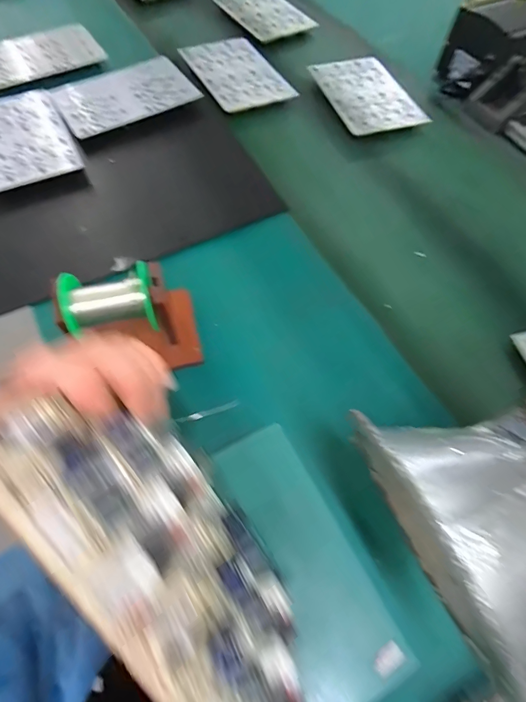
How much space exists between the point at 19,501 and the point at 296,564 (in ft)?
0.874

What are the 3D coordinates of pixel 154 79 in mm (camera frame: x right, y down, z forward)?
(-176, -440, 594)

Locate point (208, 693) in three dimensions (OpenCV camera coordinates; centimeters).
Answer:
(-2.2, 13.6, 14.6)

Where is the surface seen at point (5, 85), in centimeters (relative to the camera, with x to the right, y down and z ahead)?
(-43.7, -45.0, 62.1)

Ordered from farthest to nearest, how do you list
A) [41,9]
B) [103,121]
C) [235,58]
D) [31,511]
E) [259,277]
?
[41,9], [235,58], [103,121], [259,277], [31,511]

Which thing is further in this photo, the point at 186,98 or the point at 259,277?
the point at 186,98

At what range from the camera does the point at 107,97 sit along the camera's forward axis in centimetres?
58.3

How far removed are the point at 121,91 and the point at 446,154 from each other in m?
0.523

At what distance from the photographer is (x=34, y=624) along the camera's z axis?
364 millimetres

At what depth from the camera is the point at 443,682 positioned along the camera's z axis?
29.2cm

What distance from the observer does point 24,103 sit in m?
0.564

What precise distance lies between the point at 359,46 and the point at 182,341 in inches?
29.32

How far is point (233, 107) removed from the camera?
1.948ft

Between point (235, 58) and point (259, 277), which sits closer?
point (259, 277)

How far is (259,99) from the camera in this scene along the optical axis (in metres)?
0.610

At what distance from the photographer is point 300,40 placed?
75.3 cm

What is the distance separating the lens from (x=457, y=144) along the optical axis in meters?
0.577

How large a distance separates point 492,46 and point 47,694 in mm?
1037

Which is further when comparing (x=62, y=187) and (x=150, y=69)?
(x=150, y=69)

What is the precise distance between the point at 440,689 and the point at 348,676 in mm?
76

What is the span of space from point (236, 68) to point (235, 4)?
0.209m

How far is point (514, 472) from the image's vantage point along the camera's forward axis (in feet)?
0.682

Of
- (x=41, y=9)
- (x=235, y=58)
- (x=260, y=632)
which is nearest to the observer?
(x=260, y=632)
